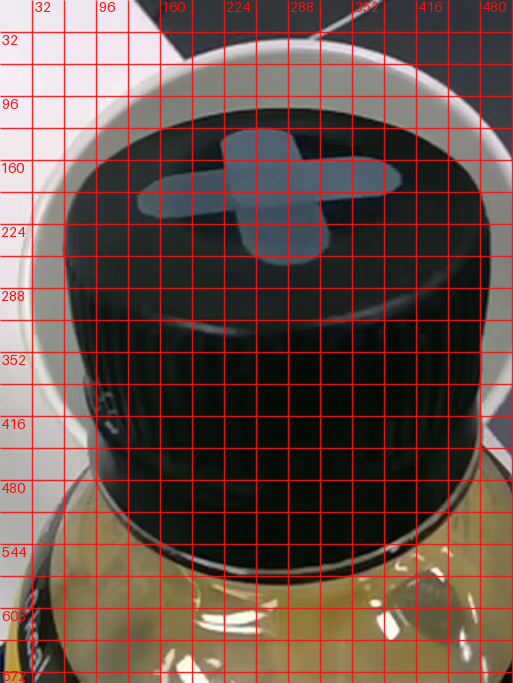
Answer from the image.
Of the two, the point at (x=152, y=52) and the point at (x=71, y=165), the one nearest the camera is the point at (x=71, y=165).
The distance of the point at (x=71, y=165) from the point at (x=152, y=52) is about 0.34 metres.
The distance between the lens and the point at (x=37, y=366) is 0.33 metres.
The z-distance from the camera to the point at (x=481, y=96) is 1.43 metres.
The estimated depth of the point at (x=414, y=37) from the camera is 1.49 metres.
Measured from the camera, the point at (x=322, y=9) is 1.55 metres away.
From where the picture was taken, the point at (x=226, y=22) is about 1.57 metres away.
